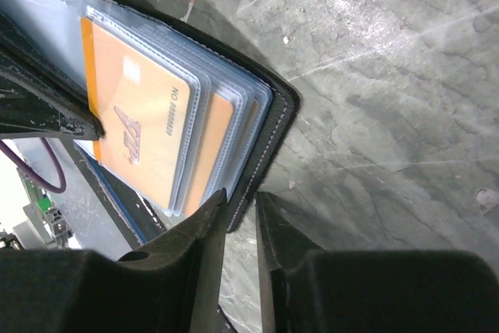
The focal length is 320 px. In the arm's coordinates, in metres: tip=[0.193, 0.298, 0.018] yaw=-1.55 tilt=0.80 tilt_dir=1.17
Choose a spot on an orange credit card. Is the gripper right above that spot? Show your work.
Orange credit card: pixel (137, 93)
Spot straight below the gripper: (245, 193)
Offset right in the image ≈ -0.036 m
Offset up in the image ≈ 0.048 m
Image right, in the arm's axes = (cos(yaw), sin(yaw)) = (cos(-1.55), sin(-1.55)) = (0.021, -1.000)
Image up, in the arm's axes = (-sin(yaw), cos(yaw)) = (1.000, 0.021)
Move = offset right × image right + offset up × image up = -0.036 × (0.021, -1.000) + 0.048 × (1.000, 0.021) = (0.047, 0.037) m
Goal = tip + move = (0.193, 0.298) + (0.047, 0.037) = (0.240, 0.335) m
Distance to move = √(0.047² + 0.037²) = 0.060 m
Lined up (within 0.02 m)? 0.060 ≥ 0.02, so no
